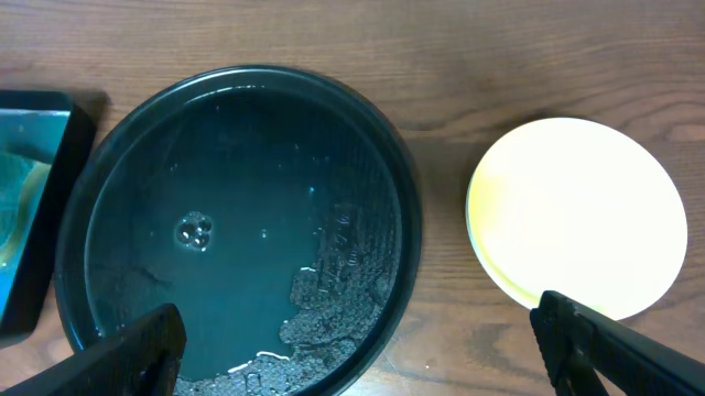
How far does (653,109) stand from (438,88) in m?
0.223

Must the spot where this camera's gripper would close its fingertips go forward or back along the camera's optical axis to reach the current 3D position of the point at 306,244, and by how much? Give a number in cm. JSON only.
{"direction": "forward", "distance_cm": 26.0}

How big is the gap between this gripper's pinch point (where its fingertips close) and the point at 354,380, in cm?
24.3

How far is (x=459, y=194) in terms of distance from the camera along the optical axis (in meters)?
0.361

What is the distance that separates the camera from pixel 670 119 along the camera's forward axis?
14.44 inches

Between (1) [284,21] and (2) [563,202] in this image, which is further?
(1) [284,21]

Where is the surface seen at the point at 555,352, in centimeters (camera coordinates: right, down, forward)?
(5.1, 3.8, 8.7)

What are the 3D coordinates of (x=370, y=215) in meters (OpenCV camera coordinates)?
(0.021, 0.018, 0.358)

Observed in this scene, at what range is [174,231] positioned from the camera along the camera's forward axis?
36.9 centimetres

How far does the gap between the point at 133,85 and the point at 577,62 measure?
515 mm

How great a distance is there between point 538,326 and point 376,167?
0.284 meters

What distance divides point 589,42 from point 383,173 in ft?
0.922

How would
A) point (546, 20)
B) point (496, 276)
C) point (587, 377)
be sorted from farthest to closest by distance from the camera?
point (546, 20), point (496, 276), point (587, 377)

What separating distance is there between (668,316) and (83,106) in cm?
65.0

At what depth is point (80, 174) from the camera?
0.377m

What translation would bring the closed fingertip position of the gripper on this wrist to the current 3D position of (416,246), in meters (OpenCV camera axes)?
(0.064, 0.012, 0.240)

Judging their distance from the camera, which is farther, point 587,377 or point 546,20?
point 546,20

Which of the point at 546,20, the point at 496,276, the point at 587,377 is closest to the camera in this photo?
the point at 587,377

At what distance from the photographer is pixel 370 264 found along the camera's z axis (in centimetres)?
34.4

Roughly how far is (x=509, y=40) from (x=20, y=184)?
0.557m

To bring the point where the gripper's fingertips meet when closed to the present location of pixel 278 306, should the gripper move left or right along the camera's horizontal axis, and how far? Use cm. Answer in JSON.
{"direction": "left", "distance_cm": 6.8}

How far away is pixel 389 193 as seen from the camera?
0.362 m

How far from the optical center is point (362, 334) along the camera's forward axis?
32.7cm

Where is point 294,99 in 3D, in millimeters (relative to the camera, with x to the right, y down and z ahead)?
(-61, -109, 400)

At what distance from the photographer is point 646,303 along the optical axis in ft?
0.979

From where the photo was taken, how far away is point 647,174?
0.325 m
